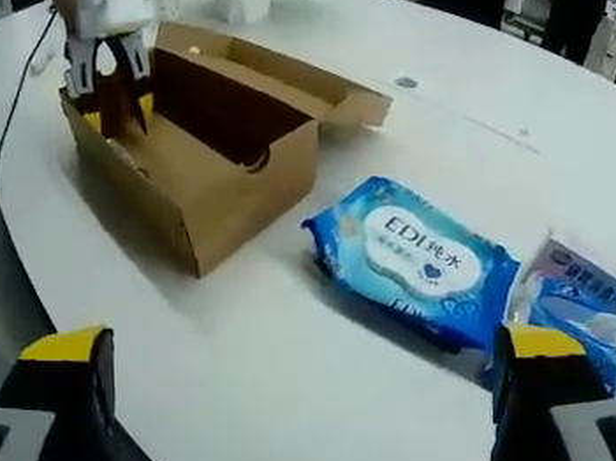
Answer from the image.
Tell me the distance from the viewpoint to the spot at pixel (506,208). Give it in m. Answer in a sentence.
The depth of the spot at pixel (506,208) is 0.384 m.
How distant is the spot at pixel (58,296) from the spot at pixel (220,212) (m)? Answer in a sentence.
A string stretched from the spot at pixel (220,212) to the spot at pixel (58,296) would measure 0.178 m.
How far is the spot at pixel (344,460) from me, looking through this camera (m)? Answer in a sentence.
The spot at pixel (344,460) appears at a camera distance of 0.219 m.
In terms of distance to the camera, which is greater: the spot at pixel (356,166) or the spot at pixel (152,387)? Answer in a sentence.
Between the spot at pixel (356,166) and the spot at pixel (152,387), the greater distance from the camera belongs to the spot at pixel (356,166).
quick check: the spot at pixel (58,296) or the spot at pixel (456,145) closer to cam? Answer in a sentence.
Weighing the spot at pixel (58,296) against the spot at pixel (456,145) for camera distance, the nearer is the spot at pixel (58,296).
